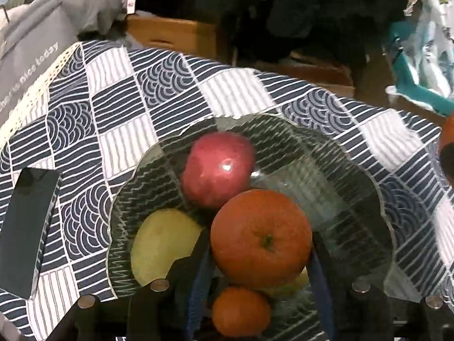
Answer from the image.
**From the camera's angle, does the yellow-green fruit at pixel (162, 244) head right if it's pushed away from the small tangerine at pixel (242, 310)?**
no

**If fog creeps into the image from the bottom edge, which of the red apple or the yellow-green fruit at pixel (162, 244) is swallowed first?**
the yellow-green fruit

